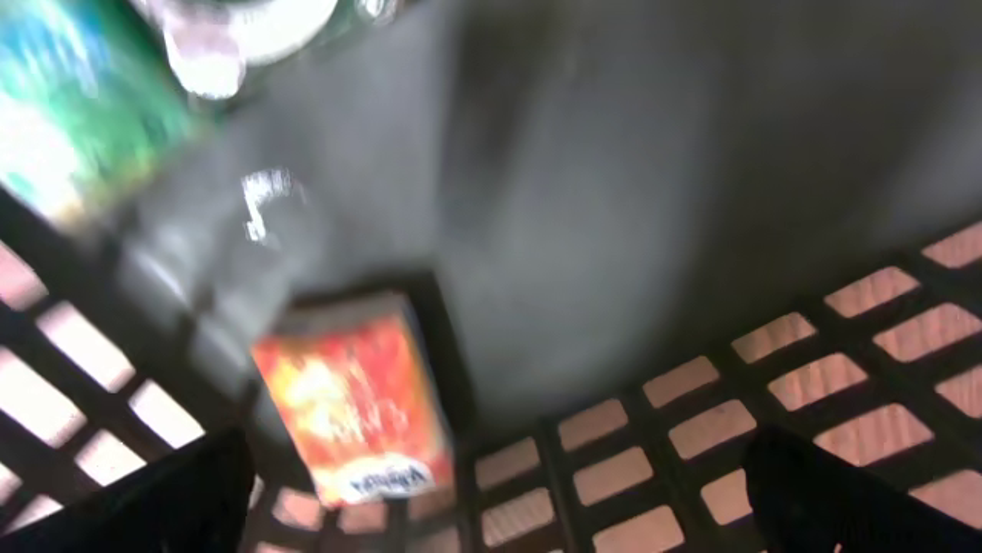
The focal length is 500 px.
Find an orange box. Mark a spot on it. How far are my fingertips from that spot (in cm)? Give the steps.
Where the fingertips would meet: at (489, 454), depth ≈ 9.5 cm
Orange box: at (356, 403), depth ≈ 16.6 cm
Forward = object depth - fingertip depth = 16.6 - 9.5 = 7.1 cm
Right of the fingertips ≈ -4.5 cm
Down from the fingertips ≈ 0.8 cm
Total distance = sqrt(forward^2 + right^2 + down^2) = sqrt(7.1^2 + (-4.5)^2 + 0.8^2) = 8.4 cm
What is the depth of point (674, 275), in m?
0.185
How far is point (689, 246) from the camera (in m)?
0.180
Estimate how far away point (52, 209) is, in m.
0.131
